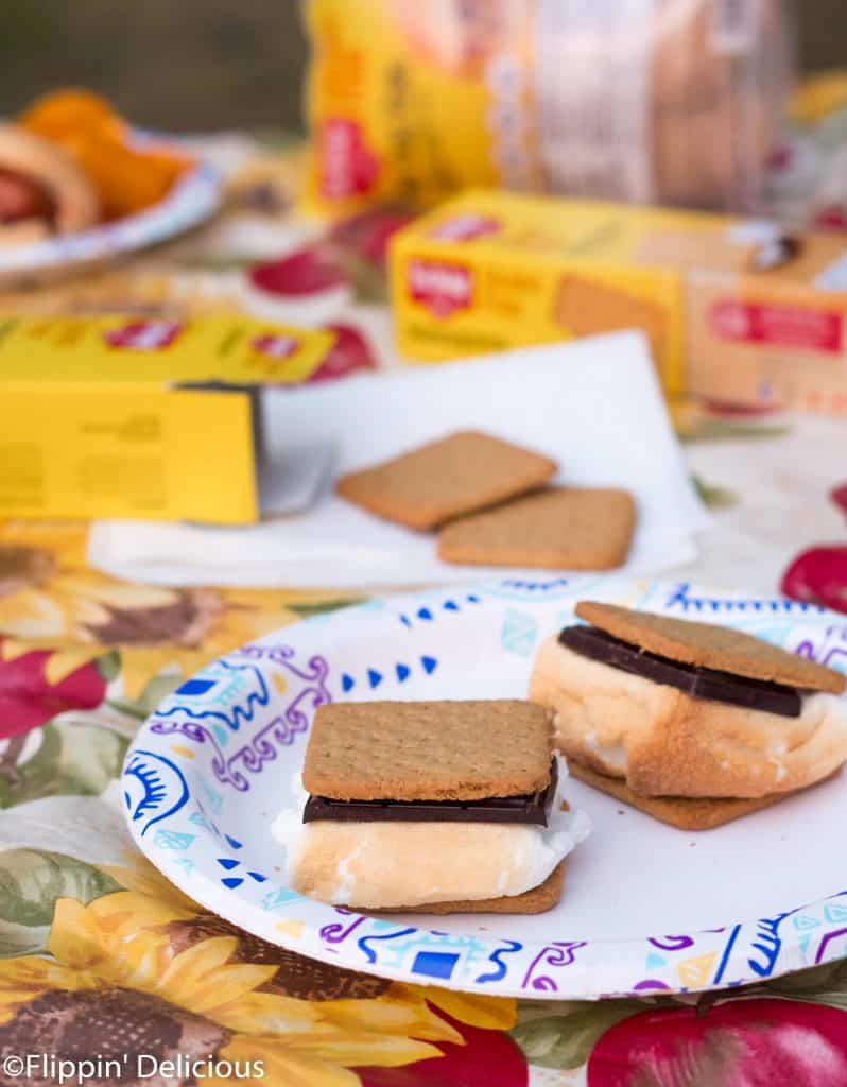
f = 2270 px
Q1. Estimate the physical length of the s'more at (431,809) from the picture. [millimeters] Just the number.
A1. 67

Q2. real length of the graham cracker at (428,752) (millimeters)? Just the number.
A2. 56

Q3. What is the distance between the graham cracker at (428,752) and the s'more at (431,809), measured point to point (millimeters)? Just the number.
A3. 16

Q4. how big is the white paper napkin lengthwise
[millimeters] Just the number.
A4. 196

